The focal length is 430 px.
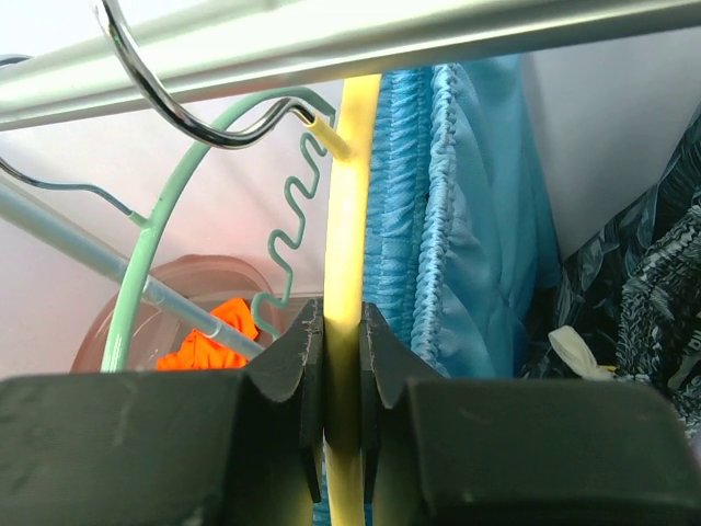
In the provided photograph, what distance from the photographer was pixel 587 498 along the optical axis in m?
0.029

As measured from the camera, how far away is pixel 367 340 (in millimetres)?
106

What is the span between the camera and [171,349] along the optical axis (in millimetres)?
855

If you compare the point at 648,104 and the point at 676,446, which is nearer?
the point at 676,446

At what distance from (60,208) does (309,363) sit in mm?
775

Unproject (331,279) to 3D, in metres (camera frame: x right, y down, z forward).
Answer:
(-0.006, 0.005, 0.117)

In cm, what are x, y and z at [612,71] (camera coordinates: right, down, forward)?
(20.1, -14.7, 32.8)

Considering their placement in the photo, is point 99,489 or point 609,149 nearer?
point 99,489

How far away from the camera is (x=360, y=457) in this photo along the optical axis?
113 millimetres

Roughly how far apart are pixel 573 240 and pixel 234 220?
0.458m

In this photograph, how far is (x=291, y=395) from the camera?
67 mm

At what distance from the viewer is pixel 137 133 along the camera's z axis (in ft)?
1.664

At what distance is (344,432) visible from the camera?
112 mm

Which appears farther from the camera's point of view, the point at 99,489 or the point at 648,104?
the point at 648,104

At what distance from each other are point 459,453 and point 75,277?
0.880 m

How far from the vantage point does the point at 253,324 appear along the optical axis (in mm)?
759

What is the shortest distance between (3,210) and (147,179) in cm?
30.6
